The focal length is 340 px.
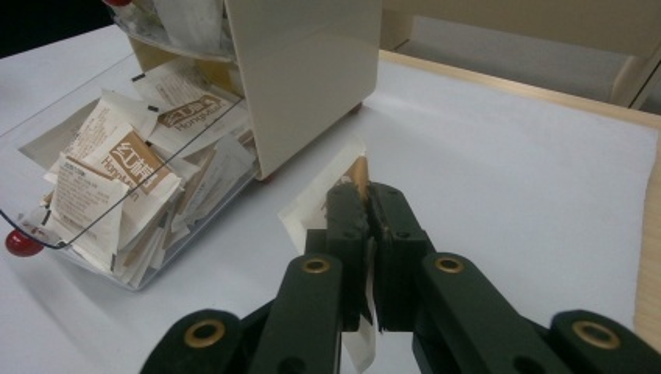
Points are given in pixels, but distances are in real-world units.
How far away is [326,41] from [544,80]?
70.24 inches

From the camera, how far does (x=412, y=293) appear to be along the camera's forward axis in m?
0.077

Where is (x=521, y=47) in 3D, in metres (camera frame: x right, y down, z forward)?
(1.019, -0.741, 1.791)

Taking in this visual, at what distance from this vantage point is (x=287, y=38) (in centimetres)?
20.2

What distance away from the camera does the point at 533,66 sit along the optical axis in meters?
1.696

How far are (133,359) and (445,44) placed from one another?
2.149m

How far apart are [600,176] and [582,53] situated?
74.68 inches

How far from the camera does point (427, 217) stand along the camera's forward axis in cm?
23.7

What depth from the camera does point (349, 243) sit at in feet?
0.256

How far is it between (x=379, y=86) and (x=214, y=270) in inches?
10.22

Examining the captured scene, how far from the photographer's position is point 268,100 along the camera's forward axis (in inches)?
8.32

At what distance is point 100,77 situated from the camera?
0.774 ft

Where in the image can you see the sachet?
(317,197)

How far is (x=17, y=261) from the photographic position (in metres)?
0.217

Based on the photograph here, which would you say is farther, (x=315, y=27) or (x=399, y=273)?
(x=315, y=27)

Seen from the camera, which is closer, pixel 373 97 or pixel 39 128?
pixel 39 128

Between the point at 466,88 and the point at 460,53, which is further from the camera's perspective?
the point at 460,53

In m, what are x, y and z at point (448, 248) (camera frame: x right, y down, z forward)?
(0.076, 0.040, 0.217)
